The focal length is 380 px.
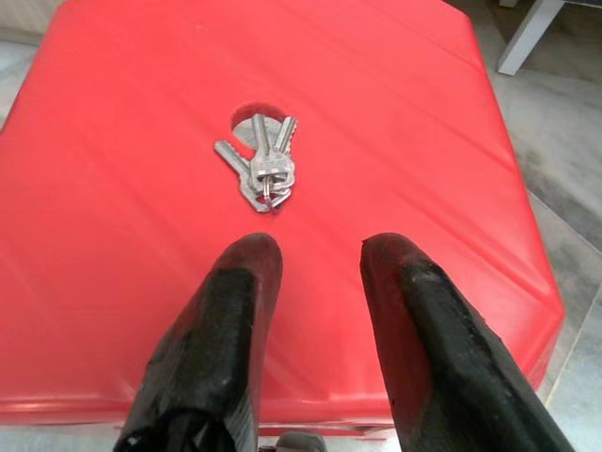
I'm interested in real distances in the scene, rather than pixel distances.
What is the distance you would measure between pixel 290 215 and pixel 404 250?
3.45 inches

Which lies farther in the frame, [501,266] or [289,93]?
[289,93]

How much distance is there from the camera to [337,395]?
0.132m

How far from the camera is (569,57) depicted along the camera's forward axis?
86.5 cm

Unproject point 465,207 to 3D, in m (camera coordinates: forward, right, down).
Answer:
(0.177, 0.077, -0.007)

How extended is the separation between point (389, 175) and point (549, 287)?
0.274ft

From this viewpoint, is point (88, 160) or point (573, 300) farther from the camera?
point (573, 300)

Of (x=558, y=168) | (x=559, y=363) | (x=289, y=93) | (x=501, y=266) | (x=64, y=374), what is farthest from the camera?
(x=558, y=168)

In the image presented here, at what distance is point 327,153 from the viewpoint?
0.182 m

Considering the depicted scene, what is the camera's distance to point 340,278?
6.03 inches

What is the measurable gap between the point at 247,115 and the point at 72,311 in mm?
118

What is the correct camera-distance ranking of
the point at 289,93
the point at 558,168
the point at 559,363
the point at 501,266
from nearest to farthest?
the point at 501,266 → the point at 289,93 → the point at 559,363 → the point at 558,168

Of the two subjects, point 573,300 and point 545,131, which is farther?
point 545,131

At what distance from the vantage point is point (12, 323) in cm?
13.6

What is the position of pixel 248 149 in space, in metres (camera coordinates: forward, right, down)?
(0.179, -0.025, -0.035)

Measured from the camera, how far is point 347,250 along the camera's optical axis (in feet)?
0.523

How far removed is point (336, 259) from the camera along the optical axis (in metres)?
0.157

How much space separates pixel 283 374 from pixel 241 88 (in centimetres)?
13.8

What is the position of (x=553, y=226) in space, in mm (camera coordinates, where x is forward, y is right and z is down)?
(673, 451, 7)

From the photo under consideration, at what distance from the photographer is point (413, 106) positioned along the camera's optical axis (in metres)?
0.205

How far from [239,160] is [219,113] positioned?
0.032 m

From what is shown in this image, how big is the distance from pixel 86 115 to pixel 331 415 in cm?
16.9

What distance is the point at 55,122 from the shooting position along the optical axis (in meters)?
0.176
